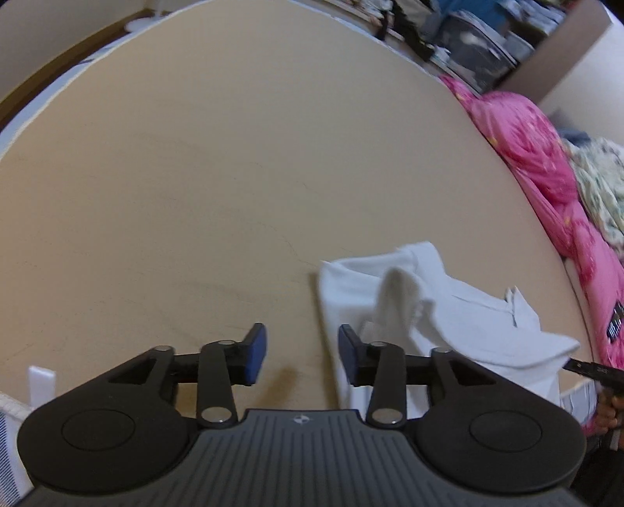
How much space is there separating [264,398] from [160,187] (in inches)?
7.27

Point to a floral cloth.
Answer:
(601,183)

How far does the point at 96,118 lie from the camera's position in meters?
0.22

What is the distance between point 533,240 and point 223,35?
3.133 ft

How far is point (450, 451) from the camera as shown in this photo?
0.04 meters

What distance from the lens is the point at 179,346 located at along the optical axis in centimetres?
16.7

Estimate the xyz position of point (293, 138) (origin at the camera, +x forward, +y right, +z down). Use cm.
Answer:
(33.3, -1.4, -14.8)

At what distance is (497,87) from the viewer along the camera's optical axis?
5.496ft

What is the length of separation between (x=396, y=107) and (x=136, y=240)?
626 mm

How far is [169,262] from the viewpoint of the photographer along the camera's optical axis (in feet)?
0.63

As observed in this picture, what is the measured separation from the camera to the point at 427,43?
5.169 feet

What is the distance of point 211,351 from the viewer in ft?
0.31

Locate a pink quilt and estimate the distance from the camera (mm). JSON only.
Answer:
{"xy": [546, 175], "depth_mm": 859}

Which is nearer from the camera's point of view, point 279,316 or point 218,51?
point 279,316

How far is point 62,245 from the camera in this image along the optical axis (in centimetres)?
15.5

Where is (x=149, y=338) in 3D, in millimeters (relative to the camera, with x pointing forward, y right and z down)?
(160, -98, 49)

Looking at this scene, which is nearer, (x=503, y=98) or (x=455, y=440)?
(x=455, y=440)

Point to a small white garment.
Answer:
[424,312]

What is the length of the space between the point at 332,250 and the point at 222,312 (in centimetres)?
11.9

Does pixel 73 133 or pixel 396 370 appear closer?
pixel 396 370
